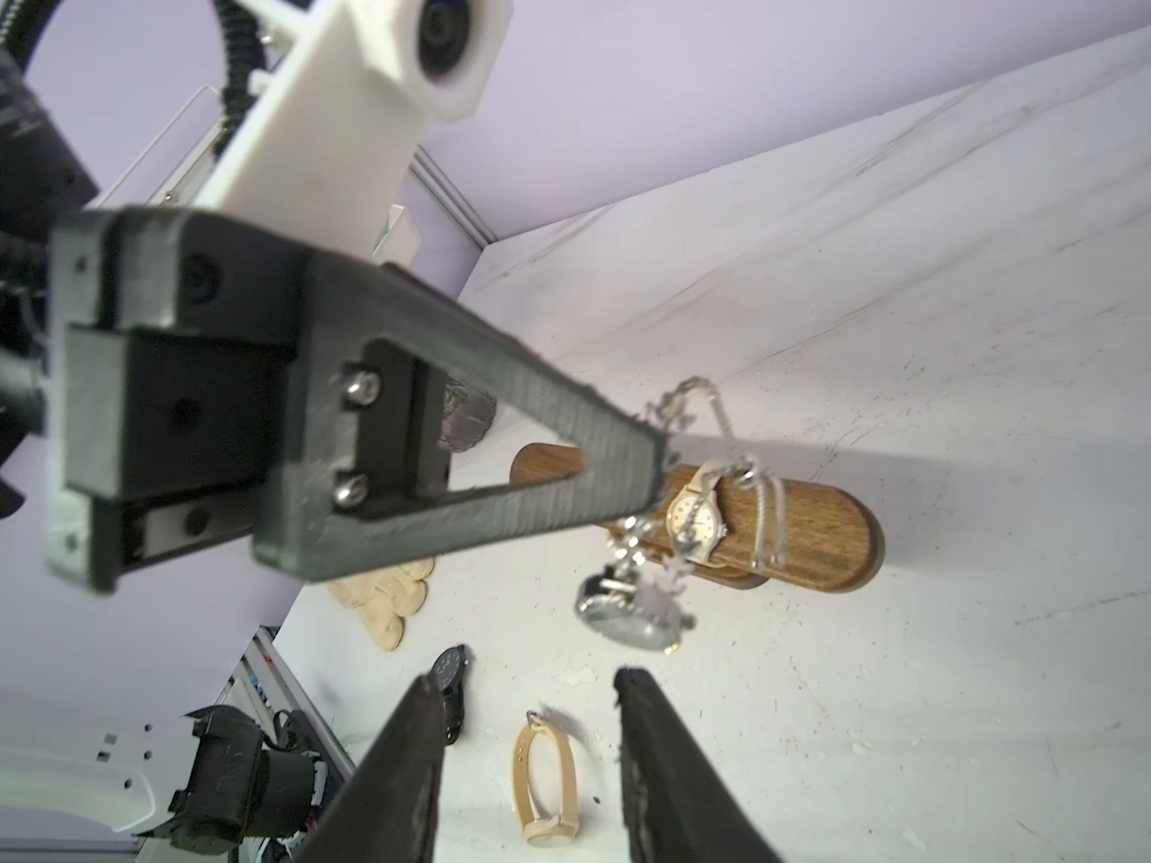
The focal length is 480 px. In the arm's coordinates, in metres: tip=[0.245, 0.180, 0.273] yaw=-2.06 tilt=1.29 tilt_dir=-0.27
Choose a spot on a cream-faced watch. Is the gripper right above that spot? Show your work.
Cream-faced watch: pixel (695, 515)
Going straight down, the gripper lands at: (838, 829)
Offset right in the image ≈ -0.005 m
Offset up in the image ≈ 0.126 m
Image right, in the arm's axes = (cos(yaw), sin(yaw)) = (cos(-2.06), sin(-2.06)) = (-0.470, -0.883)
Image up, in the arm's axes = (-sin(yaw), cos(yaw)) = (0.883, -0.470)
Move = offset right × image right + offset up × image up = -0.005 × (-0.470, -0.883) + 0.126 × (0.883, -0.470) = (0.114, -0.055) m
Target = tip + move = (0.245, 0.180) + (0.114, -0.055) = (0.359, 0.125) m
Length of the move = √(0.114² + (-0.055)²) = 0.127 m
Lined up (within 0.02 m)? 0.127 ≥ 0.02, so no
